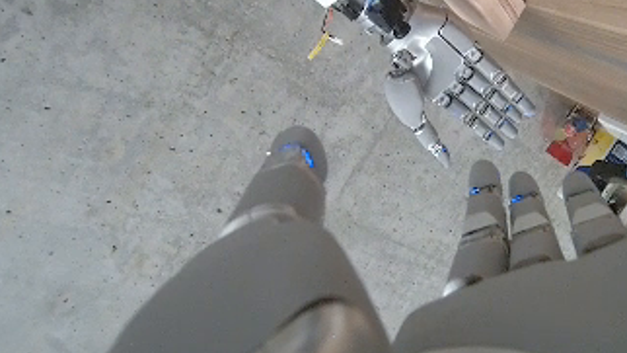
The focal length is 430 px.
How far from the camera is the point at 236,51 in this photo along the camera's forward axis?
86.2cm

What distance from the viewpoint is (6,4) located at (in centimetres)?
78.0

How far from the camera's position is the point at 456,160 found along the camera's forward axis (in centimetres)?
107.0

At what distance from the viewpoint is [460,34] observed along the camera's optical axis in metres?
0.45

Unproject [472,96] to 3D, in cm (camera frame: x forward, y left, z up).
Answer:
(47.8, -18.7, 8.7)

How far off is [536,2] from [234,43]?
0.56 m

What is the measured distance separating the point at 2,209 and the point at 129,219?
17.7 centimetres

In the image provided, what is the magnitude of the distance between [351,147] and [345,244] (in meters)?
0.24

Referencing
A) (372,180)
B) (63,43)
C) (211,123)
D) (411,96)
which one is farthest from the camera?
(372,180)

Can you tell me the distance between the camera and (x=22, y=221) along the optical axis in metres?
0.92

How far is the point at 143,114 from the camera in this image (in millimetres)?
879

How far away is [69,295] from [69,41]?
1.477ft

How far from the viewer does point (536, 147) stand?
3.659 ft

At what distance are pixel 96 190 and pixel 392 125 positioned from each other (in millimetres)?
575

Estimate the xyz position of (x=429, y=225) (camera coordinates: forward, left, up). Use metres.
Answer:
(1.134, -0.316, -0.123)

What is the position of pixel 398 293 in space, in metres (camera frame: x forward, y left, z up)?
(1.207, -0.244, -0.302)

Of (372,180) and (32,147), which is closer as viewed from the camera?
(32,147)

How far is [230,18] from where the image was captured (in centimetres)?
83.8

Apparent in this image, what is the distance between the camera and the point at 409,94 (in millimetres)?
464

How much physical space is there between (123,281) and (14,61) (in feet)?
1.36

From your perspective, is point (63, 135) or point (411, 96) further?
point (63, 135)

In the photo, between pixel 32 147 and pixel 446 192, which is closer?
pixel 32 147

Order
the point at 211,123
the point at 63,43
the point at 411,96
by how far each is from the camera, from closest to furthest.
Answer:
1. the point at 411,96
2. the point at 63,43
3. the point at 211,123
